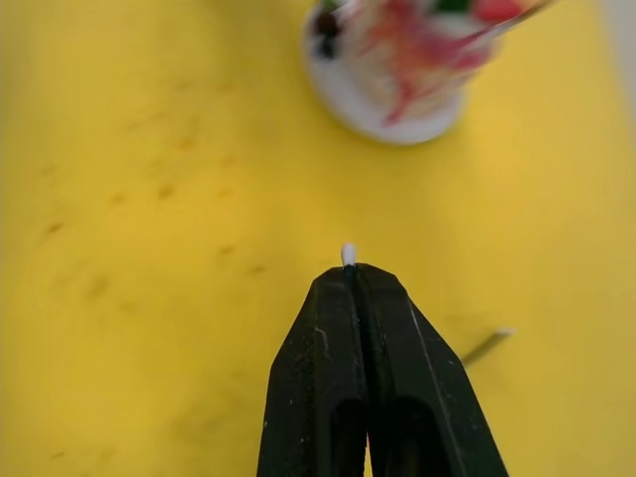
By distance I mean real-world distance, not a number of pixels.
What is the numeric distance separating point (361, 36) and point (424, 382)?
211 millimetres

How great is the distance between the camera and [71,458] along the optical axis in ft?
0.559

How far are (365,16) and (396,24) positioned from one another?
2.2cm

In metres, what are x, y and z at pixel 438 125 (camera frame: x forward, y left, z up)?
(0.259, -0.082, 0.075)

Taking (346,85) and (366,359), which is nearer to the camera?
(366,359)

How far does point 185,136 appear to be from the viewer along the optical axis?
0.714 feet

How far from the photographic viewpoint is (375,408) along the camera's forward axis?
0.063 m

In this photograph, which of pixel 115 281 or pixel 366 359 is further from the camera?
pixel 115 281

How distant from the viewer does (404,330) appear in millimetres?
69

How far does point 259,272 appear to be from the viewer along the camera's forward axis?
21.4 cm

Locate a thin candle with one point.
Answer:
(522, 13)

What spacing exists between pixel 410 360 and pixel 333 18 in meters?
0.244

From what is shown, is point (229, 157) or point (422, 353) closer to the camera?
point (422, 353)

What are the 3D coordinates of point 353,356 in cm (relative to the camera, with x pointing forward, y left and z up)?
(6.4, -0.6, -2.0)

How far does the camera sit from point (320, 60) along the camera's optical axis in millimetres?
243

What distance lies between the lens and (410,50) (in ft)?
0.673

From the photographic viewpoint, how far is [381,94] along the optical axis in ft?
0.767
